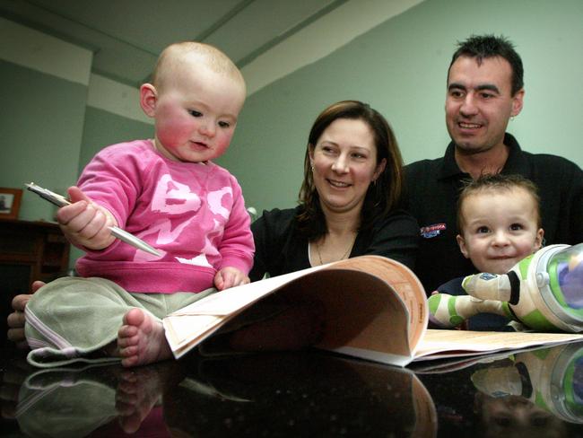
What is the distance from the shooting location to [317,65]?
300 centimetres

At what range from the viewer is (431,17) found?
230 centimetres

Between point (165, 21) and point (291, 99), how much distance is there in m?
1.09

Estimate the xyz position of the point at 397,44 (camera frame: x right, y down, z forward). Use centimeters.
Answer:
(61, -100, 245)

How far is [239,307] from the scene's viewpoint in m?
0.36

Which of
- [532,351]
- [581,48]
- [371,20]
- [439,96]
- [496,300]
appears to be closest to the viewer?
[532,351]

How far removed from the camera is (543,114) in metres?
1.82

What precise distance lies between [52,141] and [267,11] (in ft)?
6.99

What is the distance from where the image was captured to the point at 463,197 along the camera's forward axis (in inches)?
47.7

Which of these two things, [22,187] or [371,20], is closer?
[371,20]

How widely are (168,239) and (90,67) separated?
12.3ft

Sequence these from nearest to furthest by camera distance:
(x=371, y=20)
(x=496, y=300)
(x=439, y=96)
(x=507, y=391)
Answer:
(x=507, y=391) → (x=496, y=300) → (x=439, y=96) → (x=371, y=20)

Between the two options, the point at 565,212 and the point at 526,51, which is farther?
the point at 526,51

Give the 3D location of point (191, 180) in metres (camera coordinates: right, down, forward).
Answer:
(-0.18, -0.07, 0.78)

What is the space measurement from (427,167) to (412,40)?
113 cm

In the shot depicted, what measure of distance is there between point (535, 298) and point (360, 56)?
7.40 feet

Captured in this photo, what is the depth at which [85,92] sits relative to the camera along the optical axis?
3811 mm

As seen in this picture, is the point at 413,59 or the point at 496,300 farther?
the point at 413,59

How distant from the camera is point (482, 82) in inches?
60.4

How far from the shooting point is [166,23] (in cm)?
321

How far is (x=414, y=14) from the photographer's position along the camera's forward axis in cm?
238

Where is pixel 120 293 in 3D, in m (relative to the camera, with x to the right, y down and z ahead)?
(-0.25, 0.11, 0.62)

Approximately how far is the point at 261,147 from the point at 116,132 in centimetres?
168
